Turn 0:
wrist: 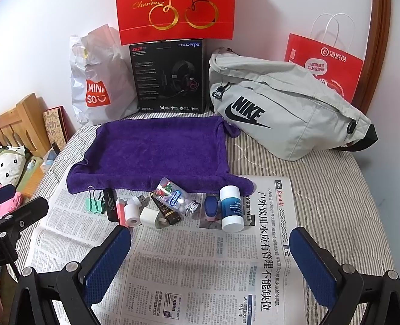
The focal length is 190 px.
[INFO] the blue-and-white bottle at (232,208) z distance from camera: 28 centimetres.
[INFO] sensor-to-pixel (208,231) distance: 29 centimetres.
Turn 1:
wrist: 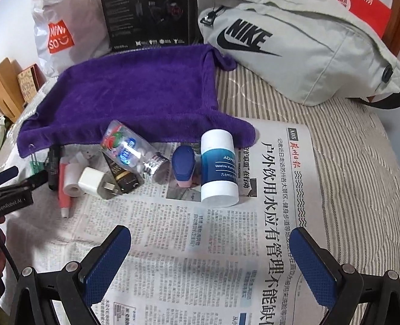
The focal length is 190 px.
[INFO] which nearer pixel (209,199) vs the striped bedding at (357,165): Pixel (209,199).
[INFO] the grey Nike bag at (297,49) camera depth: 21 centimetres.
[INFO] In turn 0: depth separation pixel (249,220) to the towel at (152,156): 12 centimetres.
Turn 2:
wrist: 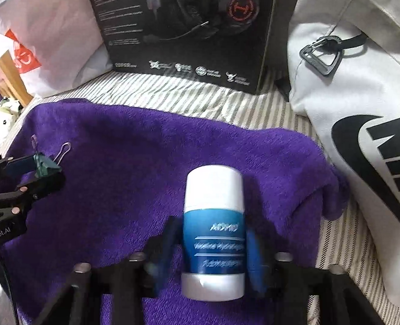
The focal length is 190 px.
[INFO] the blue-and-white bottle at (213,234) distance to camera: 9 centimetres.
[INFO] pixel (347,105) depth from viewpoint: 10 centimetres.
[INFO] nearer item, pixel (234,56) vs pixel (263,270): Pixel (263,270).
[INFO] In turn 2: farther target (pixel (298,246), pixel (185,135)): Pixel (185,135).
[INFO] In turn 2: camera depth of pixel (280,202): 11 centimetres.
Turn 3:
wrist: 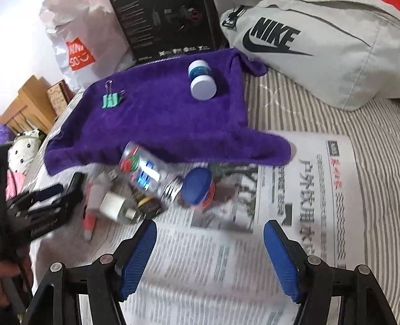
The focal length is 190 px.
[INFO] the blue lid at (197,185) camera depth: 16 centimetres.
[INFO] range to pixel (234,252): 15 centimetres.
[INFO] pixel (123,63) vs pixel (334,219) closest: Pixel (334,219).
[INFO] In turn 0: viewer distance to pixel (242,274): 23 centimetres.
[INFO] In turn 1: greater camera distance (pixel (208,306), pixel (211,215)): Pixel (211,215).
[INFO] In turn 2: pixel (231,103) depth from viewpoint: 19 centimetres.
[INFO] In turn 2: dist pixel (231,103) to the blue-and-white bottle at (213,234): 14 centimetres.
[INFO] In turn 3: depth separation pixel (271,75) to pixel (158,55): 12 centimetres.
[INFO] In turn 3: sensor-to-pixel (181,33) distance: 34 centimetres.
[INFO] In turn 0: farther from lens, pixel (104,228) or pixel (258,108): Pixel (258,108).
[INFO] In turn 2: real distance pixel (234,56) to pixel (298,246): 17 centimetres.
